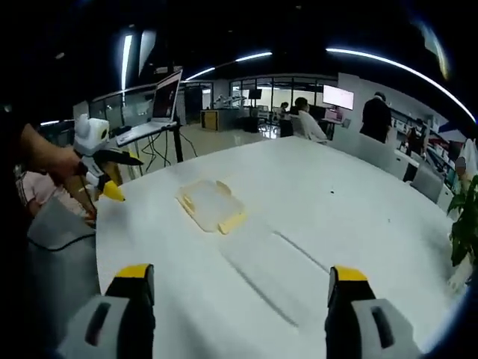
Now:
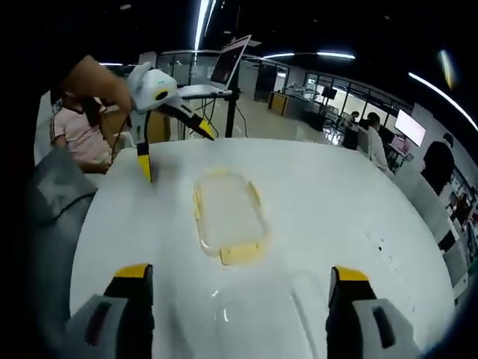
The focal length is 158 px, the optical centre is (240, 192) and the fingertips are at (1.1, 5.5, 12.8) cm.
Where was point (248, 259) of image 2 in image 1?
[238, 224]
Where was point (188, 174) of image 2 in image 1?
[167, 193]
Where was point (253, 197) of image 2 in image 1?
[223, 189]
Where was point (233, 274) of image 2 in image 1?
[231, 236]
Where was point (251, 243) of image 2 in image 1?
[235, 213]
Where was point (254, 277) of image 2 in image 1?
[247, 232]
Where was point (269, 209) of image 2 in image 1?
[238, 194]
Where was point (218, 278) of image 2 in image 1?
[224, 242]
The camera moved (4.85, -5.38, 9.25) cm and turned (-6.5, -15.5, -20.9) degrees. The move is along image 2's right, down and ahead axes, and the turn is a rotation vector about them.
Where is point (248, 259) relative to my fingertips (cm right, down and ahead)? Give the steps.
In image 1: (238, 224)
Lens distortion: small
Without the rotation = (238, 224) rotated by (6.5, 15.5, 20.9) degrees = (272, 211)
Parallax in y = 211 − 259 = -48 px
Pixels from centre = 211 − 192 = 19 px
Depth = (focal length × move down − pixels from centre × move ahead) ÷ parallax = (158 × (-5.38) − 19 × 9.25) ÷ (-48) = (-850.04 − 175.75) ÷ (-48) = -1025.79 ÷ (-48) = 21.4 cm
Right of the camera ≈ 1.1 cm
Down from the camera ≈ 9.7 cm
From the fingertips = (right, down, depth) − fingertips = (1.1, 9.7, 21.4) − (1.1, 5.5, 12.8) = (0.0, 4.2, 8.6) cm
Between the fingers? no
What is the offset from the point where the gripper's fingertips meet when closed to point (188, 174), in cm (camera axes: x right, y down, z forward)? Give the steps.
In image 1: (167, 193)
Lens distortion: too large to triangulate
Depth ≈ 33.2 cm
Right of the camera ≈ -11.4 cm
Down from the camera ≈ -3.8 cm
From the fingertips = (right, down, depth) − fingertips = (-11.4, -3.8, 33.2) − (1.1, 5.5, 12.8) = (-12.5, -9.3, 20.4) cm
Between the fingers? no
